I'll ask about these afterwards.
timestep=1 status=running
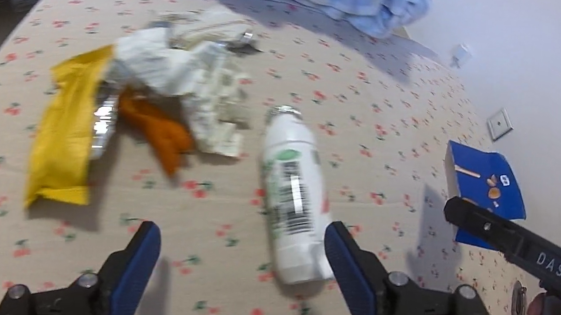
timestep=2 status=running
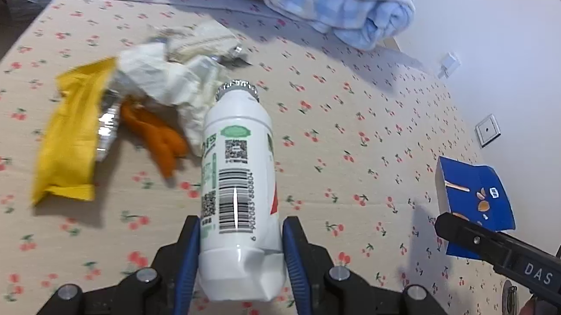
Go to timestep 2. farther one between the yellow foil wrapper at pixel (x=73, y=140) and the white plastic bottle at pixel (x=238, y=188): yellow foil wrapper
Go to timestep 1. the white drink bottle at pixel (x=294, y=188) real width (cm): 4
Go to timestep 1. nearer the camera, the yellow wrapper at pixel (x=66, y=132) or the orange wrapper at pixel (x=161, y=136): yellow wrapper
